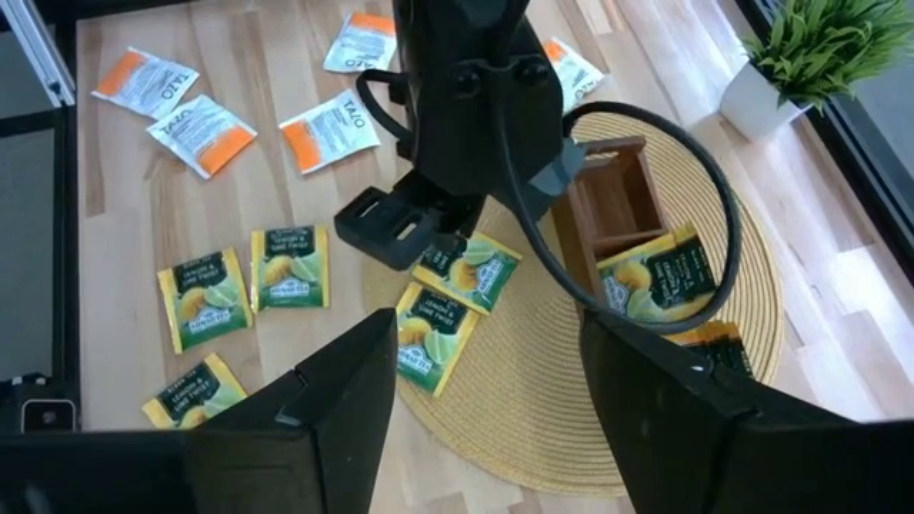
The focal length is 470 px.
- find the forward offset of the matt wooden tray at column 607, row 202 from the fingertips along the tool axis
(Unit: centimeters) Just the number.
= 30.8
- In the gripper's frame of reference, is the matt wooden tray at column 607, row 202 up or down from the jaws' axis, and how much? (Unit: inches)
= 1.9 down
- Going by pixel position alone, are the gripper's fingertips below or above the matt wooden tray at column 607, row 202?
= below
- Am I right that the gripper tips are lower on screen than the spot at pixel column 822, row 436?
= no
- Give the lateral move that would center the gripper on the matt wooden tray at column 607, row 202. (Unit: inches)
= 4.9 right
